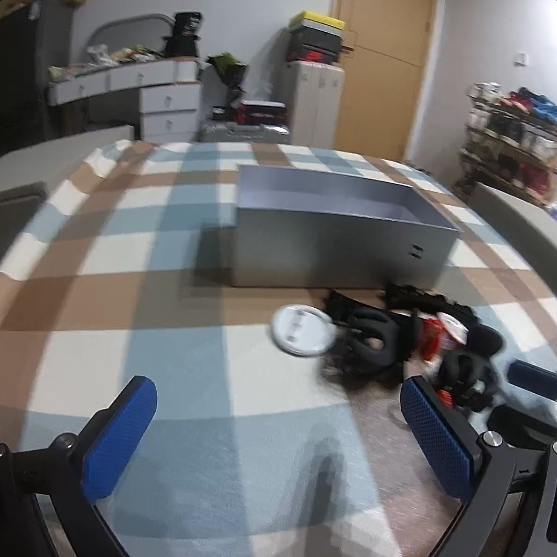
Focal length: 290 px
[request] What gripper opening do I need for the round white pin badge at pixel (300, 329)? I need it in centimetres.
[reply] 4.4 cm
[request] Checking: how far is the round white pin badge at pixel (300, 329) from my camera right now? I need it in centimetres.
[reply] 18.6 cm
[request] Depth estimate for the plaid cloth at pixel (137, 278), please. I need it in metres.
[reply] 0.207 m
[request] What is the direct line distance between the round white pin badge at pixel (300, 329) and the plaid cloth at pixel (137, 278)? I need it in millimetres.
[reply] 132 mm
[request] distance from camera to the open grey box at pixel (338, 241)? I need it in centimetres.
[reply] 19.4 cm
